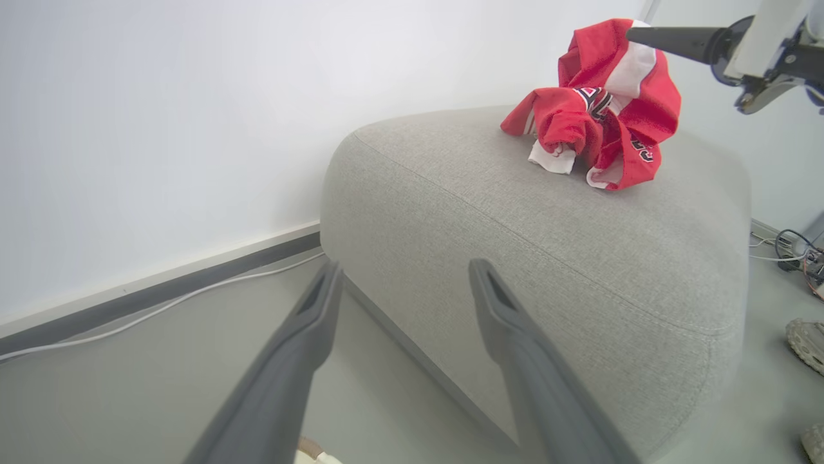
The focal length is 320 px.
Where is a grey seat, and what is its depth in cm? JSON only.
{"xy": [514, 213], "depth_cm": 33.8}
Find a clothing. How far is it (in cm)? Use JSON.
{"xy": [605, 109], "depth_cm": 35.7}
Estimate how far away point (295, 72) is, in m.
0.518
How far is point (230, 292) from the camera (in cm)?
60.8
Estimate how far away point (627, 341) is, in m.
0.265
